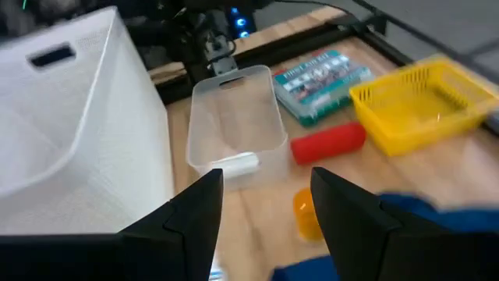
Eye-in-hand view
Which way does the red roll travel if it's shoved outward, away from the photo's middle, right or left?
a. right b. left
a
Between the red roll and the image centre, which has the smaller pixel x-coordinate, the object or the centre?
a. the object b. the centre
b
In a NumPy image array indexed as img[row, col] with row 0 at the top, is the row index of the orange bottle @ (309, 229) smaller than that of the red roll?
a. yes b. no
b
